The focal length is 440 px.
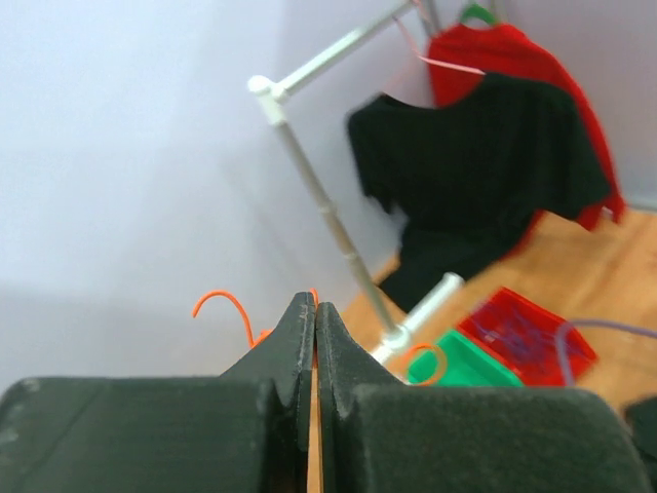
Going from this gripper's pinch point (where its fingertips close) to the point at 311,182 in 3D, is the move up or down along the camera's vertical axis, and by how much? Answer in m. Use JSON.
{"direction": "up", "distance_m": 0.115}

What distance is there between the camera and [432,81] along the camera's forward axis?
101.3cm

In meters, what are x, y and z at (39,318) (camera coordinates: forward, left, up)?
(0.660, 0.443, -0.111)

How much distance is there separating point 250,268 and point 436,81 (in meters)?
0.585

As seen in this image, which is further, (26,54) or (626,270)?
(626,270)

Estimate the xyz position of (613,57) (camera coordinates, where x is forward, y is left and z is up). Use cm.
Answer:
(79.3, -50.5, 33.6)

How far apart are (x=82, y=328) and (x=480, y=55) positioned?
0.832 metres

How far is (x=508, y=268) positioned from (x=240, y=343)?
1.866 ft

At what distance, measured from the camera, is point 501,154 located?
776mm

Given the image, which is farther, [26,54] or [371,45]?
[371,45]

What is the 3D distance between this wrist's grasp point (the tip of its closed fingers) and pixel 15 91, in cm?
63.7

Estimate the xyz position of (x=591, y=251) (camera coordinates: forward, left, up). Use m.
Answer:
(0.858, -0.505, -0.009)

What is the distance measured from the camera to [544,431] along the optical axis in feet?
0.107

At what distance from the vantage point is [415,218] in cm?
102.9

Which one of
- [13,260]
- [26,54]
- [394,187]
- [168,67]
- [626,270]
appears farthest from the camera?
[394,187]

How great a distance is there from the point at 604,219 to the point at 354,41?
627mm

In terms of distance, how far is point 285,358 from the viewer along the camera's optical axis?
0.090 m

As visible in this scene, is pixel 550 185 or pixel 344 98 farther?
pixel 344 98

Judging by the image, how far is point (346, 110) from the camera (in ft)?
3.019

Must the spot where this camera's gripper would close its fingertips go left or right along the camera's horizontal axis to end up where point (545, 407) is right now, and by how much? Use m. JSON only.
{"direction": "right", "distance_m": 0.021}

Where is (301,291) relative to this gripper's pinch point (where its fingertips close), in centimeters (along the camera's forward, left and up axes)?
(80.9, 5.5, -7.6)

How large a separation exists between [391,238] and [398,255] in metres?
0.046

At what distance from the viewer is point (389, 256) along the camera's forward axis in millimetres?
1100

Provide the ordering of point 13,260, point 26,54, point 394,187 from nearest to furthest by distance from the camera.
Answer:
point 26,54
point 13,260
point 394,187

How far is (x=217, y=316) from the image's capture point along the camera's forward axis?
2.788ft

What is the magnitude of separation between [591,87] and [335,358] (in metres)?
0.973

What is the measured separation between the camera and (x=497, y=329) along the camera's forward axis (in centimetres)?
79.5
